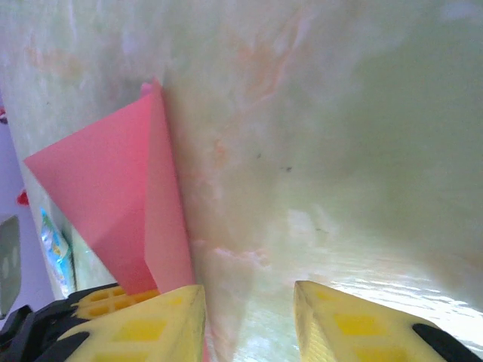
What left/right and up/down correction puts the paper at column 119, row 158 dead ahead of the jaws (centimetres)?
7.9 centimeters to the left and 0.8 centimeters up, then it's aligned.
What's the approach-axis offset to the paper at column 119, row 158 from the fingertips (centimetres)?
About 10.3 centimeters along the axis.
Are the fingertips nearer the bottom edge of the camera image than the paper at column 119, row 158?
Yes.
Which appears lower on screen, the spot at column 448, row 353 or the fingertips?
The spot at column 448, row 353 is lower in the camera image.
